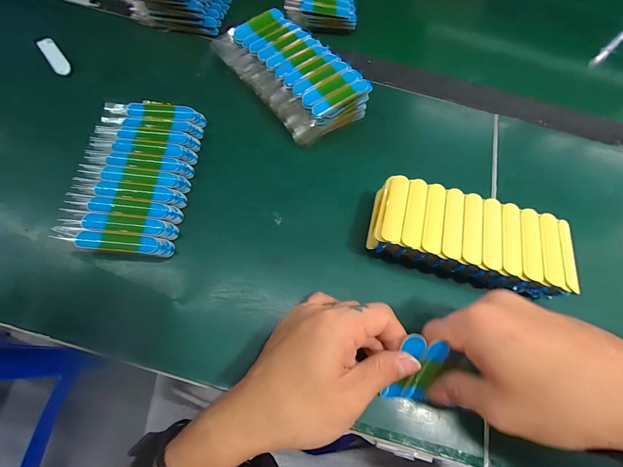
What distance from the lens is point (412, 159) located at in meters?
0.336

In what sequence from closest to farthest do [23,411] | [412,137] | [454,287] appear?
[454,287] → [412,137] → [23,411]

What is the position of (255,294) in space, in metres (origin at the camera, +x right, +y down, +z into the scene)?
(-0.046, 0.050, 0.253)

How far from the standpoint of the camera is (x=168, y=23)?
1.186 ft

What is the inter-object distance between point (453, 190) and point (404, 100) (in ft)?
0.533

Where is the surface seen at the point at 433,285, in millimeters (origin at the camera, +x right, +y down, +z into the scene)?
(104, 45, 265)

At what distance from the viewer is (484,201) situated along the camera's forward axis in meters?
0.254

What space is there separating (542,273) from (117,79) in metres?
0.435

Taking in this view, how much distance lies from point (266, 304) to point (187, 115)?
0.203m

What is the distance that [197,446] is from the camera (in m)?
0.172

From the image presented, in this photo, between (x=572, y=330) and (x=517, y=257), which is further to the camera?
(x=517, y=257)

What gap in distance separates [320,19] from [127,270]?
14.08 inches

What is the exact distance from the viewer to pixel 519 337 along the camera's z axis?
0.163 meters

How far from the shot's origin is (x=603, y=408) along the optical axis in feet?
0.461

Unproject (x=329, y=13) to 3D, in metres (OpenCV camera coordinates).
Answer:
(0.022, -0.269, 0.378)

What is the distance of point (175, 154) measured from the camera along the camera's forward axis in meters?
0.287

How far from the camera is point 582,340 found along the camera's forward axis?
15.5 cm

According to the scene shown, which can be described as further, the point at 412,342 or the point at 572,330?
the point at 412,342

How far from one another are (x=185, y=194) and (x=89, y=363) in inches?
28.82

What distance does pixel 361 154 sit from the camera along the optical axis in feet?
1.090

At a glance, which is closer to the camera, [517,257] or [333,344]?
[333,344]

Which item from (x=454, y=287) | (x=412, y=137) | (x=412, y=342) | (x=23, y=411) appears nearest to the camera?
(x=412, y=342)

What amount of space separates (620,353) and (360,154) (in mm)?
251
